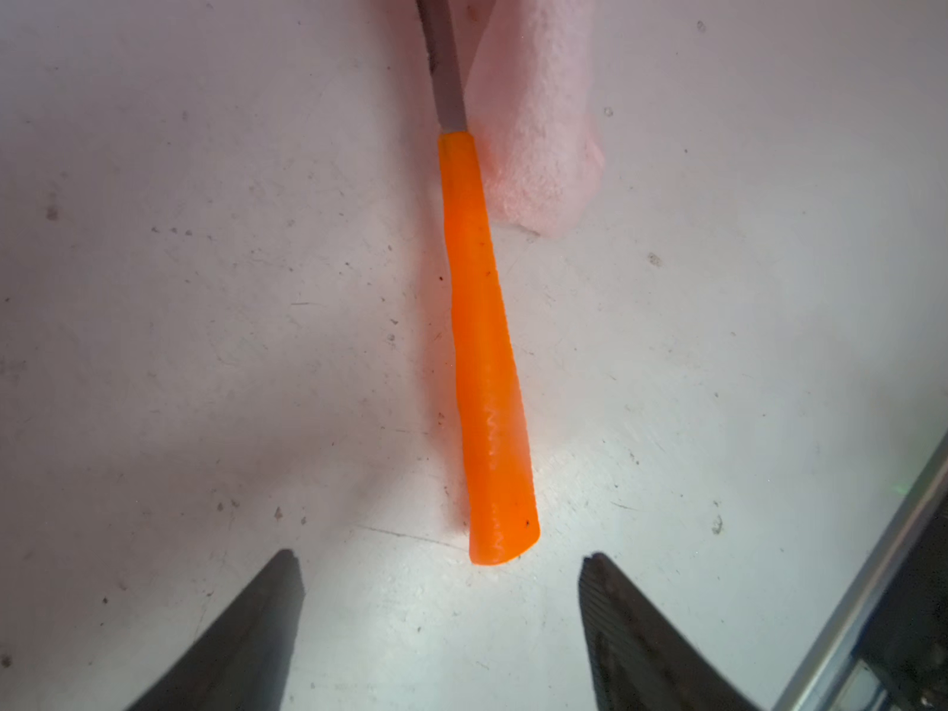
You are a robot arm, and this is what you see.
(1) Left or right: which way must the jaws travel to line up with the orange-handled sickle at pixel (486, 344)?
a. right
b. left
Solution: a
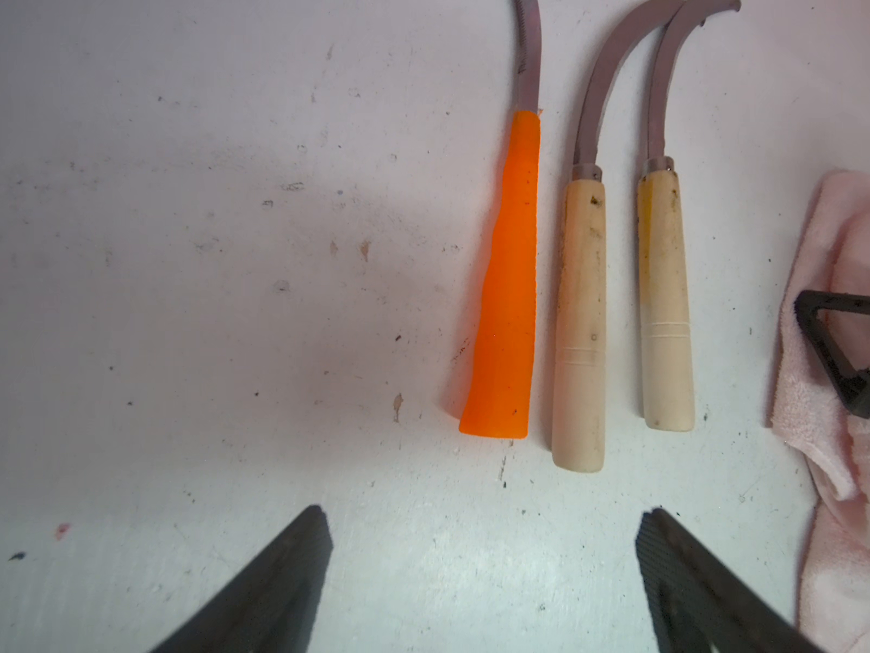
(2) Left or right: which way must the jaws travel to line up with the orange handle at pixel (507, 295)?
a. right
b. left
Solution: a
